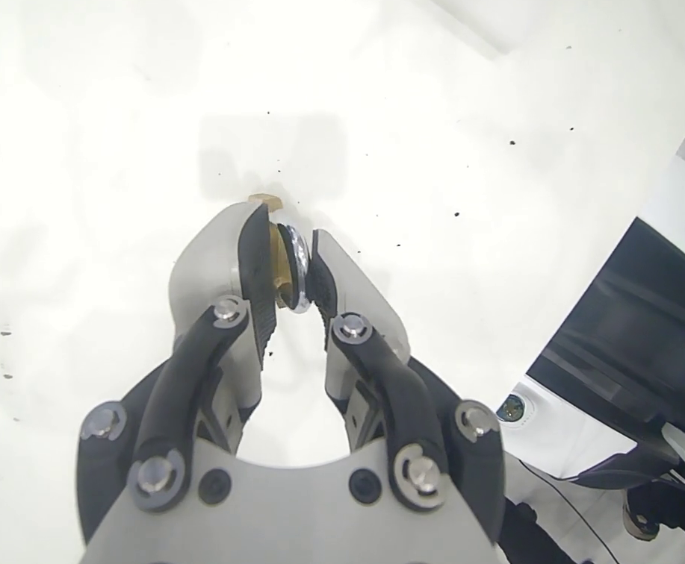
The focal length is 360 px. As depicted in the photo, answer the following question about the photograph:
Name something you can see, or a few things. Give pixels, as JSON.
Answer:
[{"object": "lock", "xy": [290, 262]}]

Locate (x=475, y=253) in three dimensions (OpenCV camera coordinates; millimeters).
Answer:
(71, -16, 200)

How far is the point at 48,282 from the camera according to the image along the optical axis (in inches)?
6.00

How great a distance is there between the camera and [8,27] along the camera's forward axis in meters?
0.115

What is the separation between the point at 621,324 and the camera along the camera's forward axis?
64.5 cm

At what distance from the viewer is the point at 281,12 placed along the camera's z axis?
138 millimetres

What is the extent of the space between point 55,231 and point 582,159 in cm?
26.8

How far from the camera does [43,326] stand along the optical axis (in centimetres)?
15.8

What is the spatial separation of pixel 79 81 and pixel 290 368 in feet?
0.557

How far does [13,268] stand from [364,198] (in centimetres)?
17.1

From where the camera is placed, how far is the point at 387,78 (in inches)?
6.23

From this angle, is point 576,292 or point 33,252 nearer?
point 33,252

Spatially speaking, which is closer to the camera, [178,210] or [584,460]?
[178,210]

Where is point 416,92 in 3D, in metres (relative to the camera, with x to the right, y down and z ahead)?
(0.035, -0.089, 0.164)

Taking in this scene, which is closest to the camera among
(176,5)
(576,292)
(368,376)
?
(368,376)

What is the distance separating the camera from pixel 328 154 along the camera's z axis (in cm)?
16.4

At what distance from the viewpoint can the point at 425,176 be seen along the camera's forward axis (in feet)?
0.586
